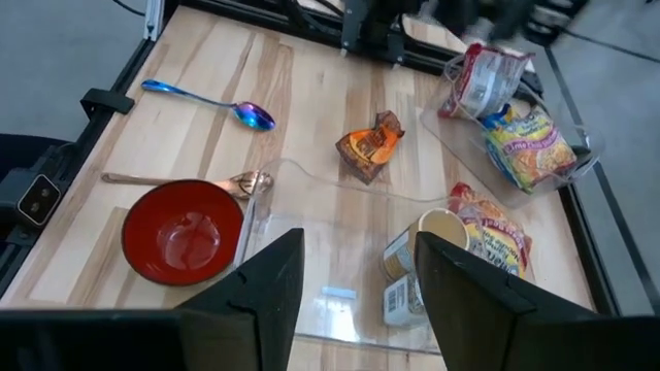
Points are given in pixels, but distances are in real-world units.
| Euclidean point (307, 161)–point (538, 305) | 44.4 cm |
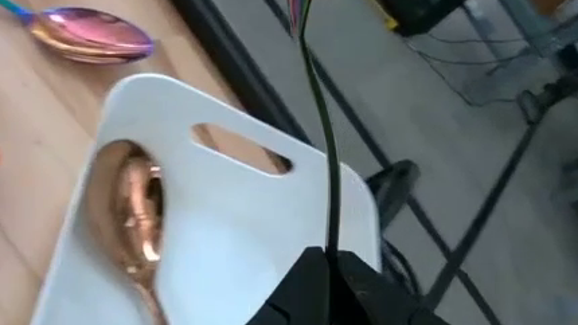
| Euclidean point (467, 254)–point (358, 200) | 200.8 cm |
